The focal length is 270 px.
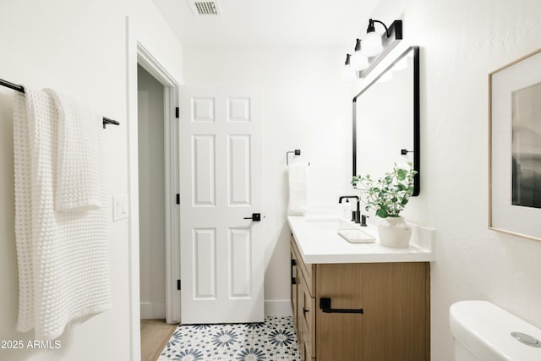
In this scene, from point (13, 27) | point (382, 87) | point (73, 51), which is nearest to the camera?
point (13, 27)

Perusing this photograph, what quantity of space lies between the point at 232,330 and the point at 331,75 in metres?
2.34

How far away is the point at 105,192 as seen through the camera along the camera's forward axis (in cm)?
108

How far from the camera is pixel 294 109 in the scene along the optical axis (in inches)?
94.6

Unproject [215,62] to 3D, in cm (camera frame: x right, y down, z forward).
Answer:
(-49, -105, 238)

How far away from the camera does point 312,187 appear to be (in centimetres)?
241

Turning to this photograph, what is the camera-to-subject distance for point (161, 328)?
2248 mm

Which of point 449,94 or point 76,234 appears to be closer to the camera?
point 76,234

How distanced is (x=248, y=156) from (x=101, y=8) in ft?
4.49

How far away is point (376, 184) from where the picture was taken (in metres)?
1.83

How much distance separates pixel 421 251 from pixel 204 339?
5.63ft

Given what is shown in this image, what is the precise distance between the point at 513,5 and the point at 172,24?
6.61ft

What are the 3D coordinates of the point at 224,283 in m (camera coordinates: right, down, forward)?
(-0.39, 0.88, 2.28)

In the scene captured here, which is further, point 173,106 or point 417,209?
point 173,106

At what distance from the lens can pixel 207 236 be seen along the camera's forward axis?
2281 mm

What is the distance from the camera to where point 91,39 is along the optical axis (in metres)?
1.11

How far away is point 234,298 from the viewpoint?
2.28 m

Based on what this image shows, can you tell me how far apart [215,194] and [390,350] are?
161 centimetres

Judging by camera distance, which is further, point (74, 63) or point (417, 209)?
point (417, 209)

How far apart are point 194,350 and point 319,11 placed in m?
2.58

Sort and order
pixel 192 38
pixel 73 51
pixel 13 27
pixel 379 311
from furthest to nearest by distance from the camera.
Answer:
1. pixel 192 38
2. pixel 379 311
3. pixel 73 51
4. pixel 13 27

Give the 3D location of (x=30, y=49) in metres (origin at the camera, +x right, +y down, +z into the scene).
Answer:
(-0.73, -0.40, 0.82)

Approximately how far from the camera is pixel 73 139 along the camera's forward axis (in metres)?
0.83
